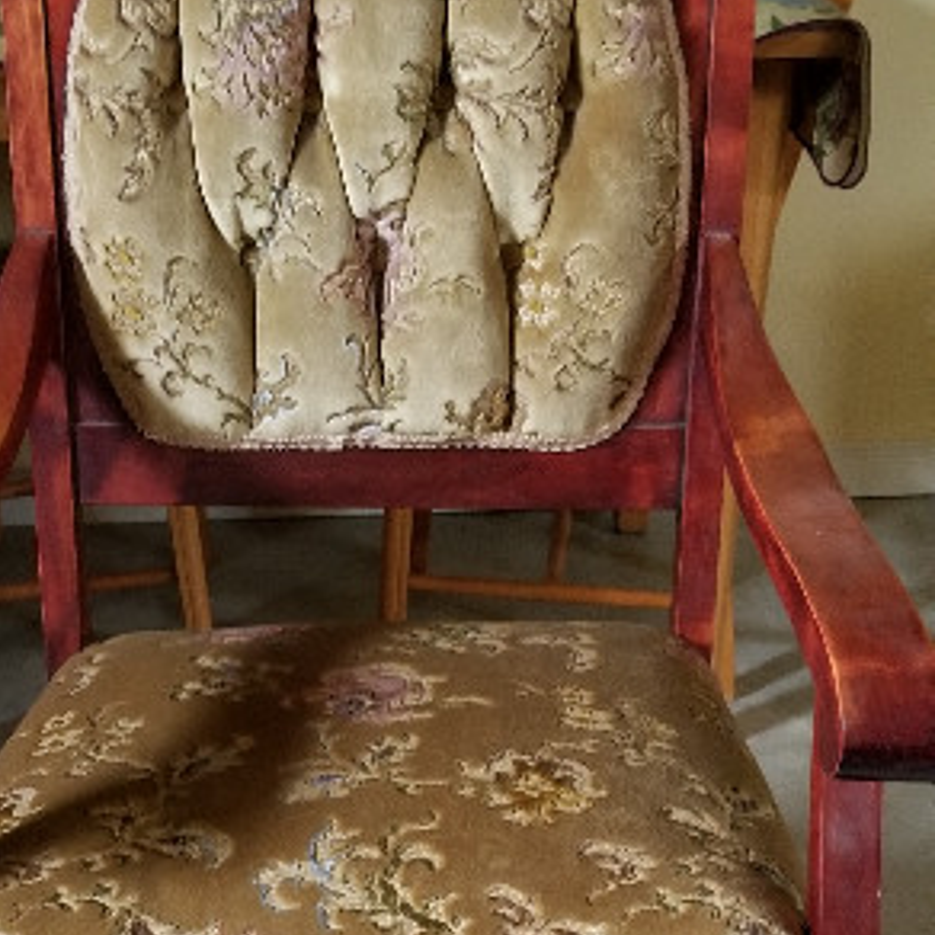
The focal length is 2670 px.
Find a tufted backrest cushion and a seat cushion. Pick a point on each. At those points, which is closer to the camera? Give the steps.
Tufted backrest cushion: at (379, 161), depth ~ 186.2 cm
Seat cushion: at (366, 898), depth ~ 159.9 cm
Compare the depths: 159.9 < 186.2
Answer: seat cushion
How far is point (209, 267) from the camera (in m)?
1.873
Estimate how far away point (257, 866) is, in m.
1.627
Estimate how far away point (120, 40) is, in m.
1.825
